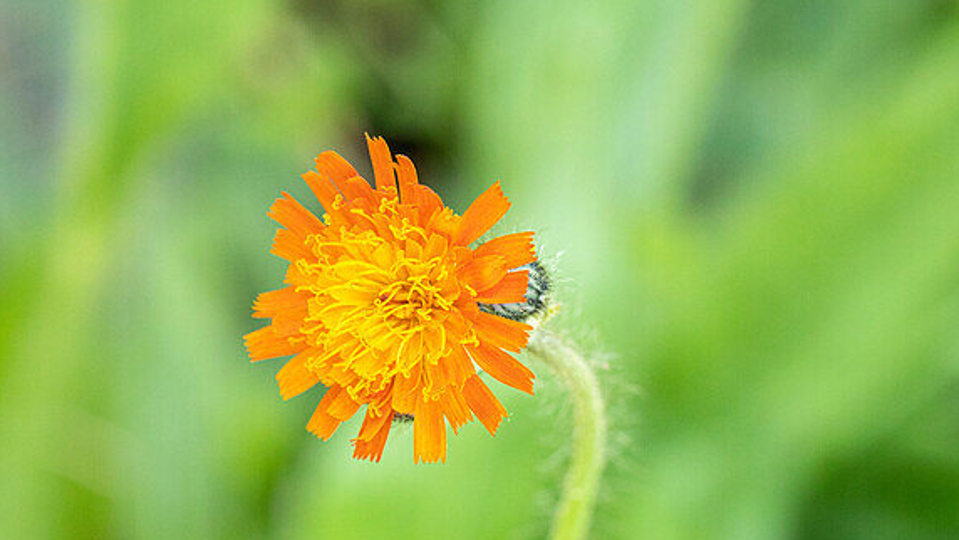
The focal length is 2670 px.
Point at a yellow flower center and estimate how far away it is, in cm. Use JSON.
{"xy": [378, 295], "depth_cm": 15.3}
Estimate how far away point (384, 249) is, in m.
0.151
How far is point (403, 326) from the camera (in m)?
0.152
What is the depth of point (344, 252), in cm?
15.3
